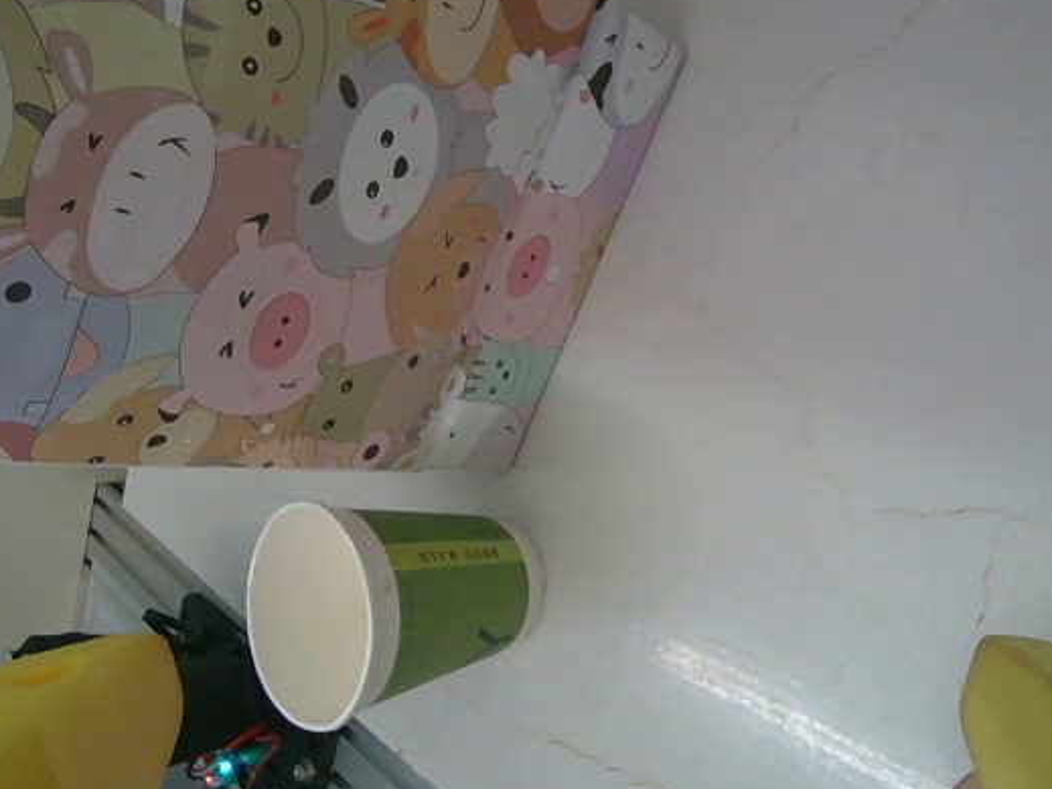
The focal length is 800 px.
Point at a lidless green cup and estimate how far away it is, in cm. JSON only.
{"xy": [371, 603], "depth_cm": 28.6}
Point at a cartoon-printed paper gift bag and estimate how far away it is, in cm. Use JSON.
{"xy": [268, 197], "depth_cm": 23.3}
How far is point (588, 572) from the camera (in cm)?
36.0
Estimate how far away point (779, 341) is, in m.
0.308
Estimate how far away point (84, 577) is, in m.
0.741
